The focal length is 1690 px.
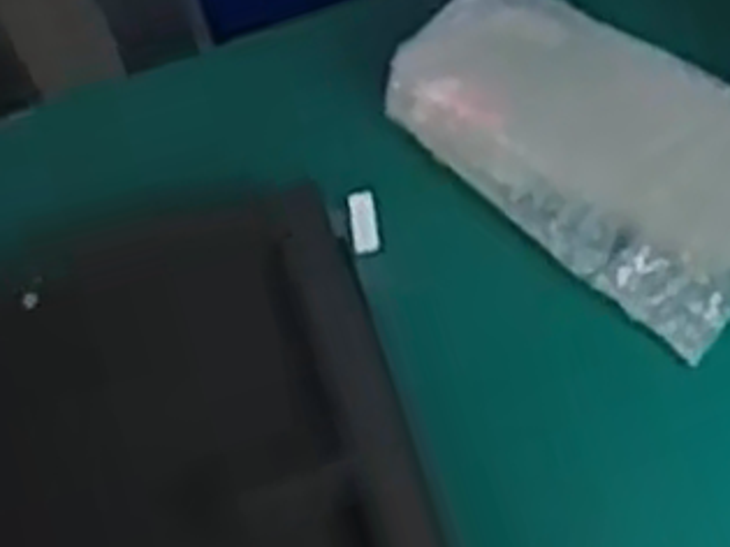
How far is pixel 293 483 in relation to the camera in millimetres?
640

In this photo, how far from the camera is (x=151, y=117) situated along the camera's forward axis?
75.0 centimetres

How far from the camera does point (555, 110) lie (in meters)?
0.698

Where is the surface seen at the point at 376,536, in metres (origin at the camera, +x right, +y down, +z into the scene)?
(0.005, 0.098, 0.643)

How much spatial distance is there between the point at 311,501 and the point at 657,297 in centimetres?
15.3

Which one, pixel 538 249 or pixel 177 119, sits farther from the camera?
pixel 177 119

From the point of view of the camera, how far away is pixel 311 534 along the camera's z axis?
0.644m

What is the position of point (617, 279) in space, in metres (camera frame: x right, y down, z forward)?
(0.099, 0.003, 0.657)

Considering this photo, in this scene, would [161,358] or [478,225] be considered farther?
[478,225]

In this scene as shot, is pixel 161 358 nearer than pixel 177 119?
Yes

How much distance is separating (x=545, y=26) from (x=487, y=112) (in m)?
0.045

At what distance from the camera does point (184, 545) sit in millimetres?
655

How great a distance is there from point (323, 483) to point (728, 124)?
0.706 feet

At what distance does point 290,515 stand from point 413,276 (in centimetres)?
12.6

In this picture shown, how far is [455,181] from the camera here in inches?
27.96

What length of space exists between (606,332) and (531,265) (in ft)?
0.139

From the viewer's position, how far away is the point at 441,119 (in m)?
0.728

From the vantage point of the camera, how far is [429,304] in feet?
2.344

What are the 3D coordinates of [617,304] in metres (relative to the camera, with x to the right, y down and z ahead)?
(0.099, 0.013, 0.661)

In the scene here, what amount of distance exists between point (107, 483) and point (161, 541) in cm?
3.0

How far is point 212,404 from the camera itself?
638 mm
